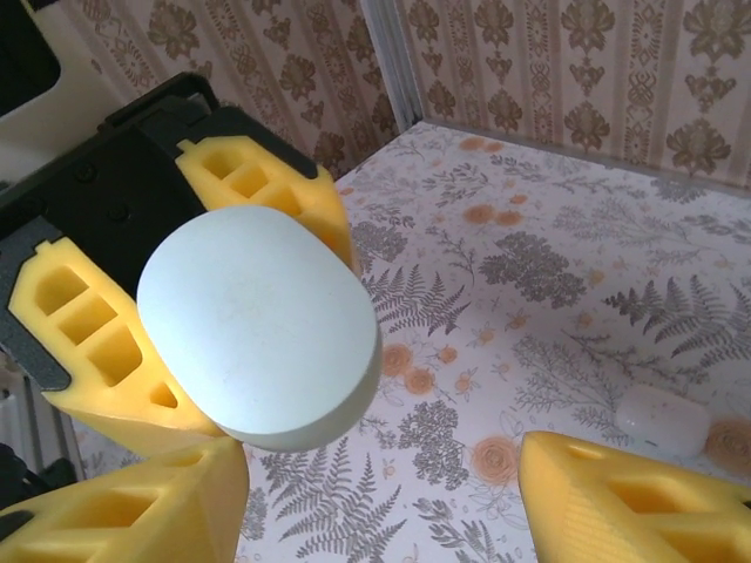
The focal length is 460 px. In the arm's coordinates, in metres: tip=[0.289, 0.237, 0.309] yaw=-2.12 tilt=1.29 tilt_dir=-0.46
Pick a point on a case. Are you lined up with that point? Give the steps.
Case: at (252, 323)
Where the gripper would land if lowered vertically: (384, 455)
Gap right in the image ~ -0.017 m
Gap up in the image ~ 0.015 m
Image right, in the arm's axes = (cos(yaw), sin(yaw)) = (cos(-2.12), sin(-2.12)) = (-0.522, -0.853)
Image up, in the arm's axes = (-sin(yaw), cos(yaw)) = (0.853, -0.522)
Move = gap right * image right + gap up * image up = -0.017 * (-0.522, -0.853) + 0.015 * (0.853, -0.522) = (0.022, 0.007) m
Goal = tip + move = (0.289, 0.237) + (0.022, 0.007) = (0.311, 0.244) m
Distance to move = sqrt(0.022**2 + 0.007**2) = 0.023 m
Lined up (within 0.02 m)? 0.023 >= 0.02, so no
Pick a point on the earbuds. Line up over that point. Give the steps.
Earbuds: at (663, 418)
Where the gripper would land if lowered vertically: (384, 455)
Gap right in the image ~ 0.140 m
Gap up in the image ~ 0.135 m
Image right, in the arm's axes = (cos(yaw), sin(yaw)) = (cos(-2.12), sin(-2.12)) = (-0.522, -0.853)
Image up, in the arm's axes = (-sin(yaw), cos(yaw)) = (0.853, -0.522)
Move = gap right * image right + gap up * image up = 0.140 * (-0.522, -0.853) + 0.135 * (0.853, -0.522) = (0.042, -0.190) m
Goal = tip + move = (0.289, 0.237) + (0.042, -0.190) = (0.331, 0.047) m
Distance to move = sqrt(0.042**2 + (-0.190)**2) = 0.195 m
Lined up before the move (within 0.02 m)? 0.195 >= 0.02, so no
